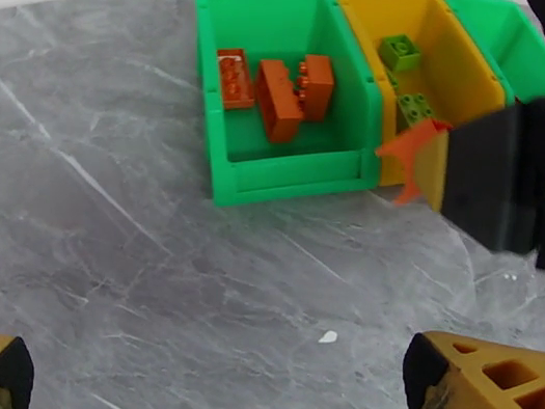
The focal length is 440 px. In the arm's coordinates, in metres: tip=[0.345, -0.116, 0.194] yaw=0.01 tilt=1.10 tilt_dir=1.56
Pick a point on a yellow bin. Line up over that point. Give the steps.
Yellow bin: pixel (459, 83)
Spot straight below the gripper: (209, 398)
Error right in the image ≈ 0.222 m
Error up in the image ≈ 0.237 m
Image right, in the arm's axes = (cos(yaw), sin(yaw)) = (cos(0.01), sin(0.01)) = (1.000, 0.010)
Image up, in the arm's axes = (-sin(yaw), cos(yaw)) = (-0.010, 1.000)
Move = error right * image right + error up * image up = 0.222 * (1.000, 0.010) + 0.237 * (-0.010, 1.000) = (0.220, 0.239) m
Target = tip + move = (0.345, -0.116) + (0.220, 0.239) = (0.565, 0.123) m
Distance to move = sqrt(0.220^2 + 0.239^2) = 0.325 m
Already lined up (within 0.02 m)? 0.325 >= 0.02, so no
